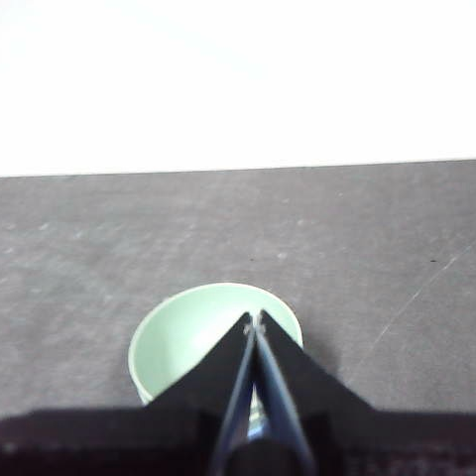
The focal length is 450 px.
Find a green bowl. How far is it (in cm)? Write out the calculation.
Position in the image: (178, 332)
Endpoints: (128, 360), (283, 303)
Apparent size = √((283 - 128)² + (360 - 303)²) = 165 px
True size ≈ 14.2 cm
Depth = focal length × true size / apparent size = 450 × 14.2 / 165 = 38.7 cm
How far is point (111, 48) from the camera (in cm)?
75.1
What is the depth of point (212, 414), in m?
0.07
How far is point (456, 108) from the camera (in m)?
0.71
